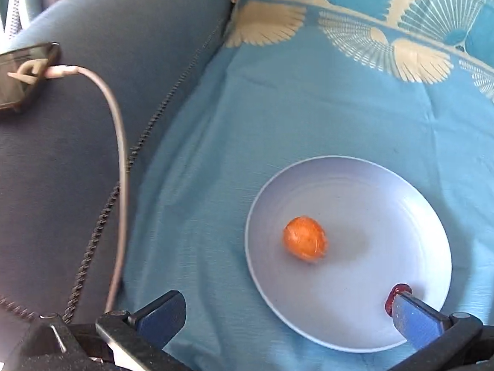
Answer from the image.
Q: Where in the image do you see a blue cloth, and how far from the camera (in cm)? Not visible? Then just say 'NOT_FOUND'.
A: (301, 103), 40.1 centimetres
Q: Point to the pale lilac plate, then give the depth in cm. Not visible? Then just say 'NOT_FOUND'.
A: (346, 189), 32.6 centimetres
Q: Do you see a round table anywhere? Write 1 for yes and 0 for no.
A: 0
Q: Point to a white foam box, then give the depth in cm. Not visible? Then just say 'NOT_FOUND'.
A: NOT_FOUND
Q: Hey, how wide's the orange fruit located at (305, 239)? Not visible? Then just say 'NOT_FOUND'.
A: It measures about 4.2 centimetres.
